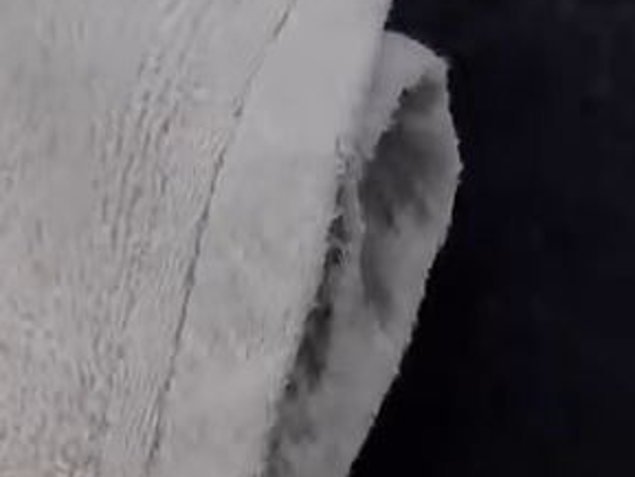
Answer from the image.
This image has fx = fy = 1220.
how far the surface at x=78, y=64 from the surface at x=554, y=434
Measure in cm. About 6.8 centimetres.
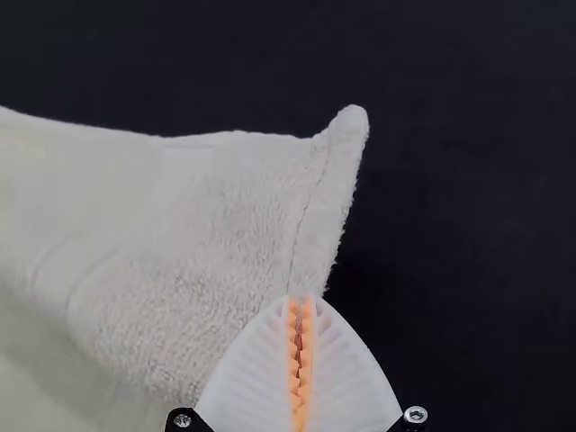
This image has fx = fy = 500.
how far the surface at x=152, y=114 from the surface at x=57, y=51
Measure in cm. About 15.1 centimetres.
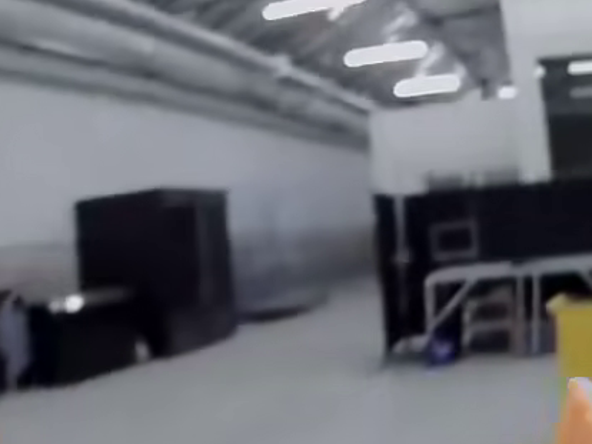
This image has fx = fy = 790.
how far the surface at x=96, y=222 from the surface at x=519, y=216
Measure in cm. About 245.0 centimetres.
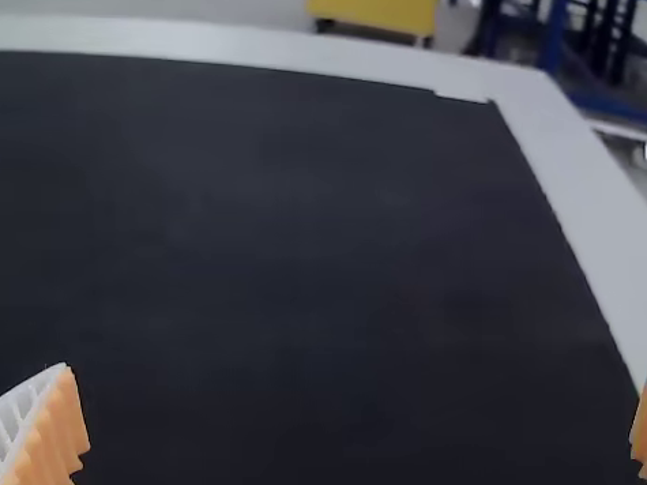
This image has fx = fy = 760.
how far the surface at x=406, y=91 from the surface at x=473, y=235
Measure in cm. About 35.4 centimetres.
